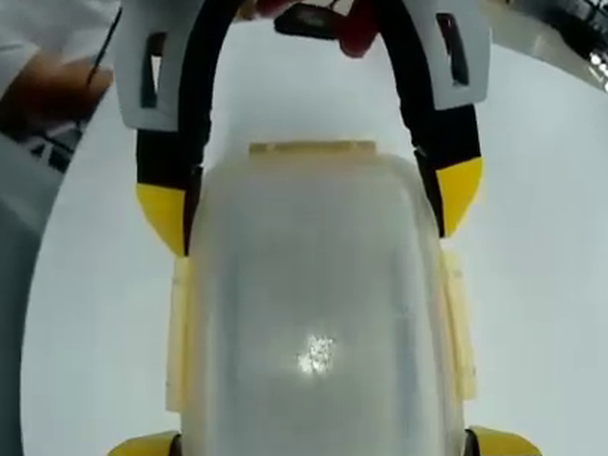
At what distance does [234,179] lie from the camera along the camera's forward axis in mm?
175

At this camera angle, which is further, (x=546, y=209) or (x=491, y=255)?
(x=546, y=209)

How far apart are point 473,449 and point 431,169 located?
10.0 centimetres

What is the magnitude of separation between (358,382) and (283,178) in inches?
4.54

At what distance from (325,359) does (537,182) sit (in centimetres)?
25.9

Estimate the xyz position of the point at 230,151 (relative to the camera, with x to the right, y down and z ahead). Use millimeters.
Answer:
(-60, -64, 249)

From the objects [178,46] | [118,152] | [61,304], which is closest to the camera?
[178,46]

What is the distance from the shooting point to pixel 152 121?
0.094 metres

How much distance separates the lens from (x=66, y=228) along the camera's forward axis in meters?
0.222

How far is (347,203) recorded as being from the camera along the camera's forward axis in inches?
6.83

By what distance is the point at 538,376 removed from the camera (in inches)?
6.12

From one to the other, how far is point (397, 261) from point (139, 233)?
181mm

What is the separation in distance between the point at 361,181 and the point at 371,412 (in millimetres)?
123

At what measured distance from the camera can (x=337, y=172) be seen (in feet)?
0.590

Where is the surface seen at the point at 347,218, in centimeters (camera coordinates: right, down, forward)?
(2.4, -0.5, 17.0)

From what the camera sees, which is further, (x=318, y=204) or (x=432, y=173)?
(x=318, y=204)

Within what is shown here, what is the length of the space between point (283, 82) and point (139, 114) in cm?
23.4

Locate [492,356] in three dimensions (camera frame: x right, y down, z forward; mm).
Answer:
(123, 79, 165)

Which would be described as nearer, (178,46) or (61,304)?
(178,46)

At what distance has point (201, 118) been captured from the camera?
0.105m

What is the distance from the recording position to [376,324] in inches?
5.70

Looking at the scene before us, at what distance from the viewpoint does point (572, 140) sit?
0.927ft

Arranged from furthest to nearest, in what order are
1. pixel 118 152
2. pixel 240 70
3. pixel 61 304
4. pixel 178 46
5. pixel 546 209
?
pixel 240 70, pixel 118 152, pixel 546 209, pixel 61 304, pixel 178 46
